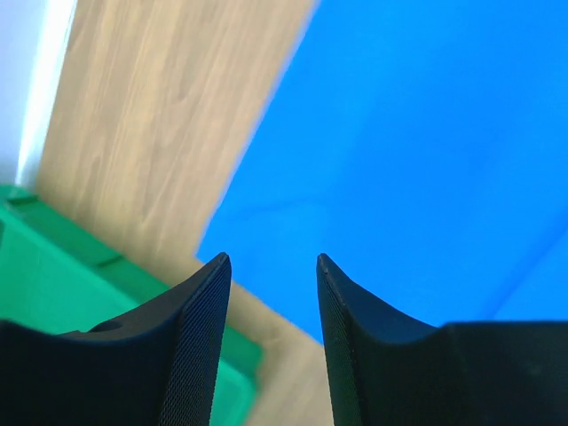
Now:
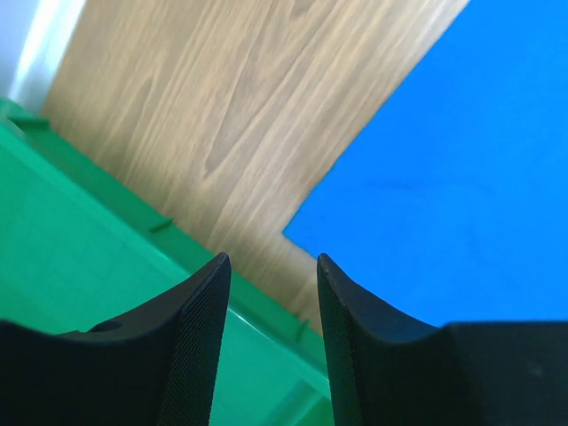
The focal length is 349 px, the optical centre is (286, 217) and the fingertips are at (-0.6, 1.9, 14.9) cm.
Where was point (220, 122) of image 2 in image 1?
[146, 180]
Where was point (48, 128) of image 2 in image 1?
[39, 201]
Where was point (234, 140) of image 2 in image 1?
[157, 191]
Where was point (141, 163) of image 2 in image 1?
[101, 217]
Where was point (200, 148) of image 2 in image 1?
[136, 200]
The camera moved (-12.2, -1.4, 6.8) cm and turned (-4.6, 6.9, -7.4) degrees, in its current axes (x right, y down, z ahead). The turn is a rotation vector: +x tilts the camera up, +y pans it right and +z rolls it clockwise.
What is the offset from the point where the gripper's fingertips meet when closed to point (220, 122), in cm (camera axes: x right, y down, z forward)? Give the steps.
Match in image 1: (146, 180)
Lens distortion: small
With the camera's turn undone = (146, 180) rotated by (4.6, -6.9, 7.4) degrees = (100, 126)
Shift in x = 100 − 220 = -120 px
Pixels from centre = 100 − 286 = -186 px
Depth = (focal length × move right − pixels from centre × move ahead) ÷ shift = (349 × (-12.2) − (-186) × 6.8) ÷ (-120) = (-4257.8 − (-1264.8)) ÷ (-120) = -2993 ÷ (-120) = 24.9 cm
Right of the camera = (x − centre x) × depth ÷ focal length = (220 − 286) × 24.9 ÷ 349 = -4.7 cm
Down from the camera = (y − centre y) × depth ÷ focal length = (122 − 217) × 24.9 ÷ 349 = -6.8 cm
From the fingertips = (right, down, depth) − fingertips = (-4.7, -6.8, 24.9) − (-0.6, 1.9, 14.9) = (-4.1, -8.7, 10.0) cm
Between the fingers? no
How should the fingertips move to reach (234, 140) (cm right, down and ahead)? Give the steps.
Match in image 1: (157, 191)
Lens distortion: small
With the camera's turn undone = (157, 191) rotated by (4.6, -6.9, 7.4) degrees = (112, 140)
Shift in x = 112 − 234 = -122 px
Pixels from centre = 112 − 286 = -174 px
Depth = (focal length × move right − pixels from centre × move ahead) ÷ shift = (349 × (-12.2) − (-174) × 6.8) ÷ (-122) = (-4257.8 − (-1183.2)) ÷ (-122) = -3074.6 ÷ (-122) = 25.2 cm
Right of the camera = (x − centre x) × depth ÷ focal length = (234 − 286) × 25.2 ÷ 349 = -3.8 cm
Down from the camera = (y − centre y) × depth ÷ focal length = (140 − 217) × 25.2 ÷ 349 = -5.6 cm
From the fingertips = (right, down, depth) − fingertips = (-3.8, -5.6, 25.2) − (-0.6, 1.9, 14.9) = (-3.2, -7.5, 10.3) cm
Between the fingers? no
